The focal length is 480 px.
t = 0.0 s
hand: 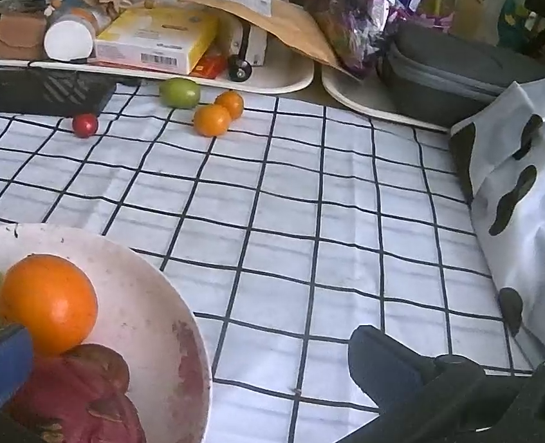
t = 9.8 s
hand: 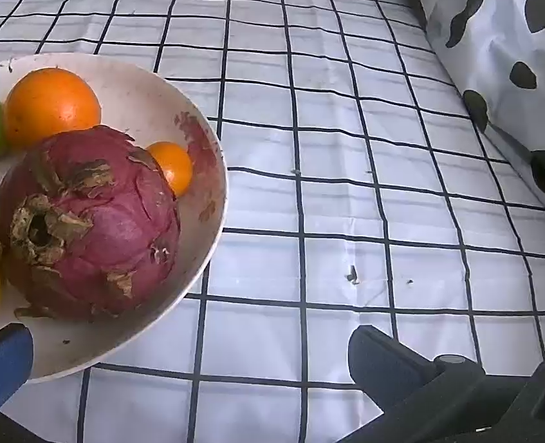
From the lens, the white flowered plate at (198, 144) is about 24.1 centimeters away.
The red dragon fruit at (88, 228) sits 14.9 centimeters from the camera.
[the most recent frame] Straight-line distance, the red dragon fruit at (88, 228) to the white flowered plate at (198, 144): 10.4 centimeters.
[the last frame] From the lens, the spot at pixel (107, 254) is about 15.4 centimeters away.
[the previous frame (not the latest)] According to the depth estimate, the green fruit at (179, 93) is 42.5 centimeters from the camera.
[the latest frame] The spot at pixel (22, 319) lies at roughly 18.9 centimeters from the camera.
